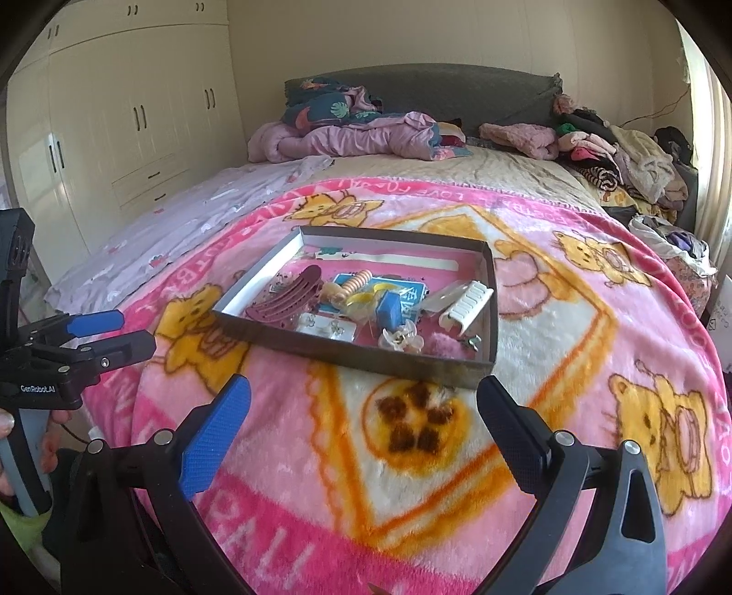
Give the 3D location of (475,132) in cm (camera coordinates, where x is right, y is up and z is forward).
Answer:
(76.2, 115.0, 155.6)

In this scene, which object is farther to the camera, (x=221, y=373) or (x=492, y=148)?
(x=492, y=148)

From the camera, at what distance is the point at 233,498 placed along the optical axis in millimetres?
169

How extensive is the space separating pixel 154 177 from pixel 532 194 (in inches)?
99.88

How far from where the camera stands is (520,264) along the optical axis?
386 millimetres

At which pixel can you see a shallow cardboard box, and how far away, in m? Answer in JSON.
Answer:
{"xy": [366, 362], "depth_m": 0.252}

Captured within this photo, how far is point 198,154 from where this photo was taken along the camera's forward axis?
201.4cm

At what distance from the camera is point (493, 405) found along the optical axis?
0.093 meters

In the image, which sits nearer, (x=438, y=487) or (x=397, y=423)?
(x=438, y=487)

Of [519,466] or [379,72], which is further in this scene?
[379,72]

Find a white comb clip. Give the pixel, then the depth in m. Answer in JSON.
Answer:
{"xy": [468, 304], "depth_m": 0.267}

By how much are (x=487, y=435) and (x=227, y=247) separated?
0.522 meters

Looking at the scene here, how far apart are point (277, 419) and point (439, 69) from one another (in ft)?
7.091

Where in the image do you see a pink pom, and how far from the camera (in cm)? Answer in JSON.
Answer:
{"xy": [441, 343], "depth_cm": 23.7}

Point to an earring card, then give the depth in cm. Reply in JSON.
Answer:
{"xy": [327, 327], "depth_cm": 28.7}

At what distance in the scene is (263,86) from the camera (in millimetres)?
2013

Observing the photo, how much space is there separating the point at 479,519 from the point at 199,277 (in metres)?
0.520

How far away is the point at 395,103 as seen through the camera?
5.407 feet

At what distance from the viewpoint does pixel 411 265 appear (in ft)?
1.301

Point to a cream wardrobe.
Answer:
(128, 114)

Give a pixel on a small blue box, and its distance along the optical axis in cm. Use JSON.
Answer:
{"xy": [393, 309], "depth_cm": 27.0}

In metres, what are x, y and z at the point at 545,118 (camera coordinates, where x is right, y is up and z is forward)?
(1.211, 1.213, 1.281)

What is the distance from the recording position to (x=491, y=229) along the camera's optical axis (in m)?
0.485
